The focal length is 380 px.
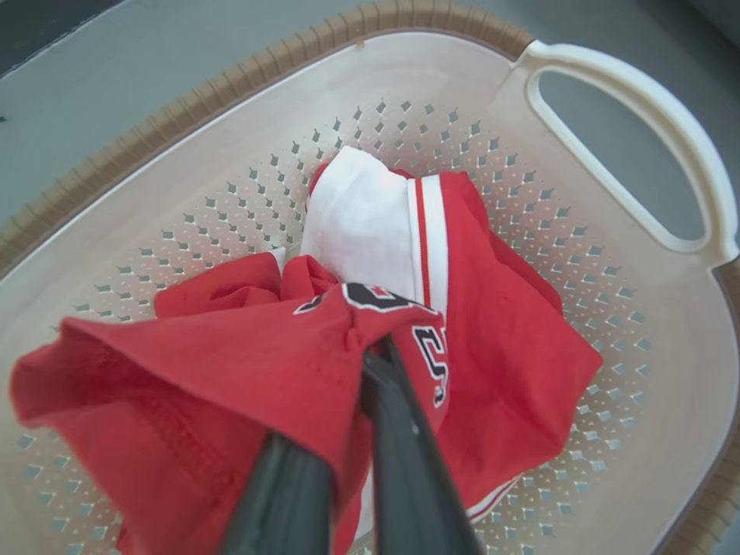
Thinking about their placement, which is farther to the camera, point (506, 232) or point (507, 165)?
point (506, 232)

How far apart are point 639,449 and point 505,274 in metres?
0.09

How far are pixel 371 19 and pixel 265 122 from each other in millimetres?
64

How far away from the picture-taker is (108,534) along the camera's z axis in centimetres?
15.4

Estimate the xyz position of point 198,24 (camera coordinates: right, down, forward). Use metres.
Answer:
(-0.143, -0.214, 0.305)

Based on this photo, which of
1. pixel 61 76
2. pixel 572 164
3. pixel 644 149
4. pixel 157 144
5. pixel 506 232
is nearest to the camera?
pixel 157 144

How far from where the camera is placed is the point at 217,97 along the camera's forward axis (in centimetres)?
14.8

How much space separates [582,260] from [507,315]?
0.06m

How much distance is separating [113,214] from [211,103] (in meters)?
0.06

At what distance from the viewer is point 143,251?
0.18 metres

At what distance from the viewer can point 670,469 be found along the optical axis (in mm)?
140

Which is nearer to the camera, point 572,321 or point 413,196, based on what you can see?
point 413,196

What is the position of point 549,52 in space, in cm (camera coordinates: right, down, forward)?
(7.3, -9.1, 15.3)

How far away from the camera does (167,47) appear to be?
0.30m

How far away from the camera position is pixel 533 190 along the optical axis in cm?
19.4

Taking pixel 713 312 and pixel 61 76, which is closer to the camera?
pixel 713 312

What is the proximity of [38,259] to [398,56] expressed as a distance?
0.18 metres

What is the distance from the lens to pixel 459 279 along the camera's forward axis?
0.17 metres

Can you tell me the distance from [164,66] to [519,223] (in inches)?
11.85

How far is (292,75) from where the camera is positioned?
0.536ft

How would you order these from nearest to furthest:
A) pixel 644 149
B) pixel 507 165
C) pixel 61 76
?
pixel 507 165 → pixel 61 76 → pixel 644 149

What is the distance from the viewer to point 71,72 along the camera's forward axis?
0.931 feet

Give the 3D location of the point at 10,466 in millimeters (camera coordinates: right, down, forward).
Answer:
(-151, 79, 136)
